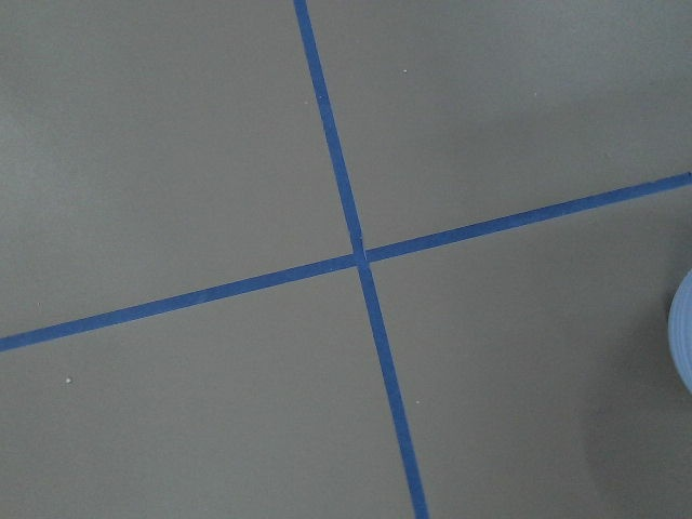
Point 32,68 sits 40 centimeters from the camera.
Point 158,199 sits 38 centimeters from the camera.
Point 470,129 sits 39 centimeters from the camera.
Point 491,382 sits 37 centimeters from the camera.
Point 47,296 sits 38 centimeters from the camera.
